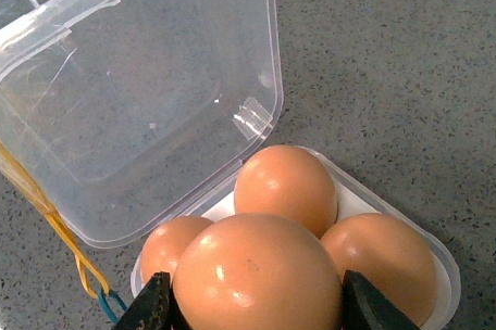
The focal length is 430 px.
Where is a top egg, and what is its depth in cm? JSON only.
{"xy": [284, 182], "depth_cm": 15.1}
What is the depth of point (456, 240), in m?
0.187
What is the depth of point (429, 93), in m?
0.236
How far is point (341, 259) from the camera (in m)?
0.130
